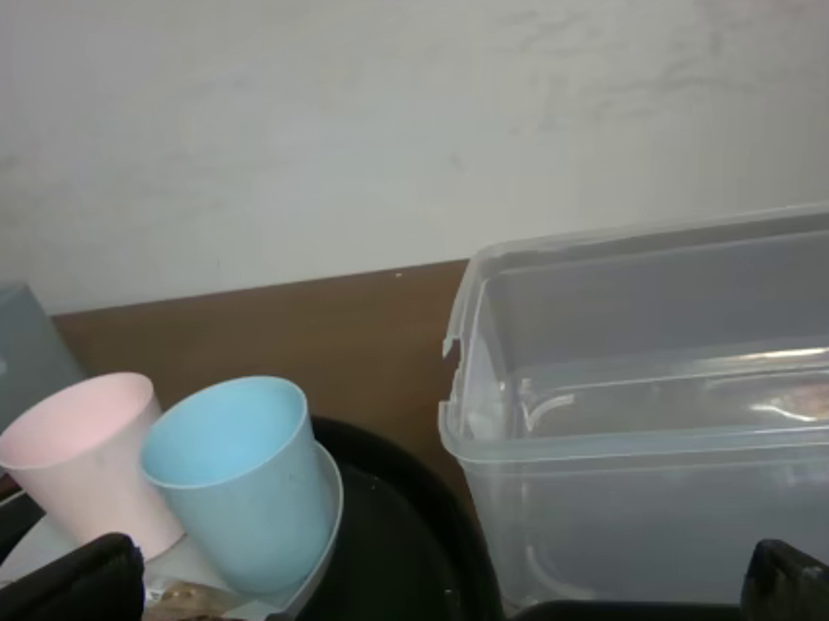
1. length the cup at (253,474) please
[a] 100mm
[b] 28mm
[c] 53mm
[a] 100mm
